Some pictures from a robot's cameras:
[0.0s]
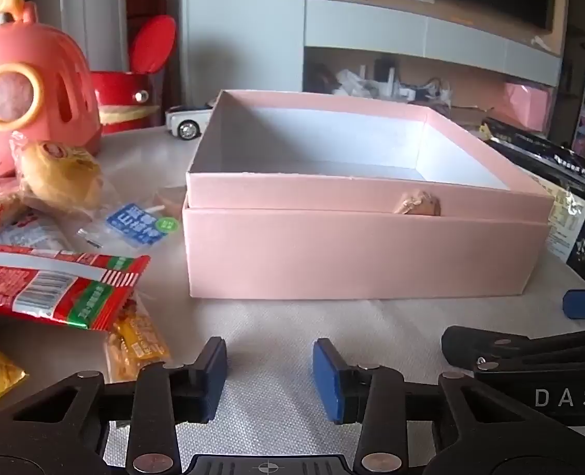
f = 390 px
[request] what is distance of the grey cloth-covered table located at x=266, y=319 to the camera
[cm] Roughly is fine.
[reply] It's about 19 cm away.
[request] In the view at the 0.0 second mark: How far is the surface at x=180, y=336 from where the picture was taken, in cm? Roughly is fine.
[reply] About 17 cm from the camera.
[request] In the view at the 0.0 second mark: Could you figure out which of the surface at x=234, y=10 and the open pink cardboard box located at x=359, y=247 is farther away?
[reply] The surface at x=234, y=10, by depth.
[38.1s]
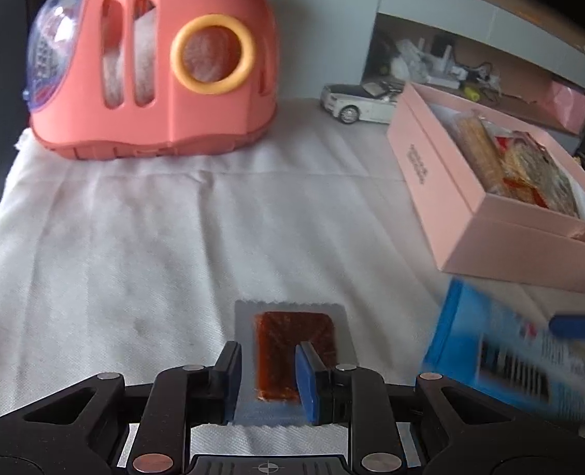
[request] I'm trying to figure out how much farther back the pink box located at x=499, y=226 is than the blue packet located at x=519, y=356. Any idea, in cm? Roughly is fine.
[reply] Approximately 3 cm.
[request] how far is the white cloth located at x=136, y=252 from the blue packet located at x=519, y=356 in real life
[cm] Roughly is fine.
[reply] Estimated: 24 cm.
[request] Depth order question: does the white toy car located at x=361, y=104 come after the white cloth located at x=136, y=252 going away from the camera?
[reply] Yep
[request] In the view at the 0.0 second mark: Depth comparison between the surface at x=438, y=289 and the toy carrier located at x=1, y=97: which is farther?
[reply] Probably the toy carrier located at x=1, y=97.
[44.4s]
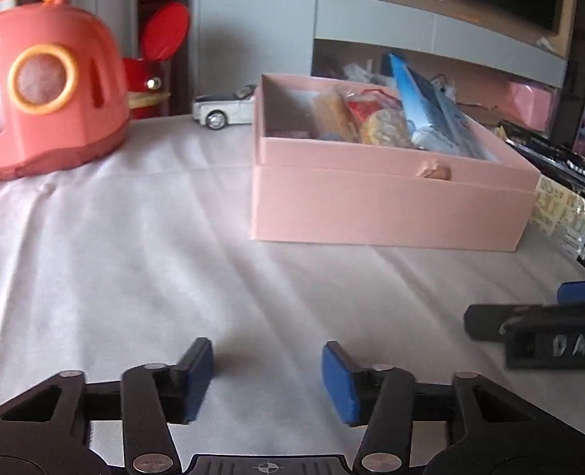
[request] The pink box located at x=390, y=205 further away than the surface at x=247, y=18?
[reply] Nope
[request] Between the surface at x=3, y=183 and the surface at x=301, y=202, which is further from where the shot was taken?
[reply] My answer is the surface at x=3, y=183.
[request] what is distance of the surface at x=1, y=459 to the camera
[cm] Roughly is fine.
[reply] I'd estimate 5 cm.
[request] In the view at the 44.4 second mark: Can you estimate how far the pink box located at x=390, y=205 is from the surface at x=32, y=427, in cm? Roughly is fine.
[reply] Somewhere around 22 cm.
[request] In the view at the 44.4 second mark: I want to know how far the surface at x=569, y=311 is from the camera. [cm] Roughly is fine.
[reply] It's roughly 12 cm from the lens.
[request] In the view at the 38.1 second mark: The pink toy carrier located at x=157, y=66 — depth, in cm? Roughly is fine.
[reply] 24 cm or so.
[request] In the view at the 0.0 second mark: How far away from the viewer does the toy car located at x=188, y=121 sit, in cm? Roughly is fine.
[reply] Roughly 41 cm.
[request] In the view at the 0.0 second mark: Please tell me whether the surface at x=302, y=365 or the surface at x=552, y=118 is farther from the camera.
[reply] The surface at x=552, y=118 lies farther out.
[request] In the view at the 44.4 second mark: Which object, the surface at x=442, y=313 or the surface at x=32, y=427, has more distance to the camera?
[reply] That's the surface at x=442, y=313.
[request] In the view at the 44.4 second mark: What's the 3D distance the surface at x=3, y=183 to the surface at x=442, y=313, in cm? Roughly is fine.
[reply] It's about 36 cm.
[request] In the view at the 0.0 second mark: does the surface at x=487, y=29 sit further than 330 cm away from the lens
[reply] Nope
